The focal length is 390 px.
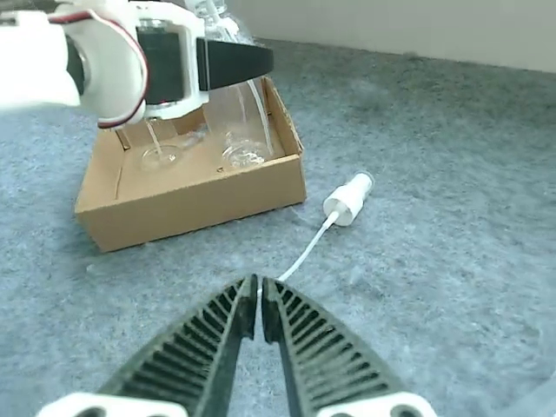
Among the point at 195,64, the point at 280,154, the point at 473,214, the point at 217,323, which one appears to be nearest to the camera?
the point at 217,323

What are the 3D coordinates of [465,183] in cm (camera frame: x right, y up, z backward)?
(12.6, 1.8, -28.0)

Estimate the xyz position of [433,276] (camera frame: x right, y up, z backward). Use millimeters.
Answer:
(84, -39, -227)

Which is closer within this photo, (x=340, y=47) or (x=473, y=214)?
(x=473, y=214)

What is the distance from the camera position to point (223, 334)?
0.10 m

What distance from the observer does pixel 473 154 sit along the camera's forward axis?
30.3 cm

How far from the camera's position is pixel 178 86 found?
177mm

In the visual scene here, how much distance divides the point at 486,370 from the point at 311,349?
134 millimetres

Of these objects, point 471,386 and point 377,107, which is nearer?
point 471,386

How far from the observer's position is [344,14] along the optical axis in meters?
0.47

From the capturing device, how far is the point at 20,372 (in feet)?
0.72

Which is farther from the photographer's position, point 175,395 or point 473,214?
point 473,214

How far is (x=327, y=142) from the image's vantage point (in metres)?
0.34

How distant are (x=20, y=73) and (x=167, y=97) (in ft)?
0.19

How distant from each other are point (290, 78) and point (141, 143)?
18.2 cm

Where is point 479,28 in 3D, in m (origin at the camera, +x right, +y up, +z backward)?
(0.191, 0.180, -0.392)

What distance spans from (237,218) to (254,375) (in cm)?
11.6

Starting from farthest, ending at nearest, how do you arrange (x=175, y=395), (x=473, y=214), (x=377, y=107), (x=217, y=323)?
(x=377, y=107) > (x=473, y=214) > (x=217, y=323) > (x=175, y=395)

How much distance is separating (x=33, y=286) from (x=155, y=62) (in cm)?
19.1

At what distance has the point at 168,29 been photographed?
0.549 feet

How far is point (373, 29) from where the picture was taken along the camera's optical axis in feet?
1.52

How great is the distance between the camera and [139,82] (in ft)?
0.52

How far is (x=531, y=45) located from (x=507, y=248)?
24.7 centimetres
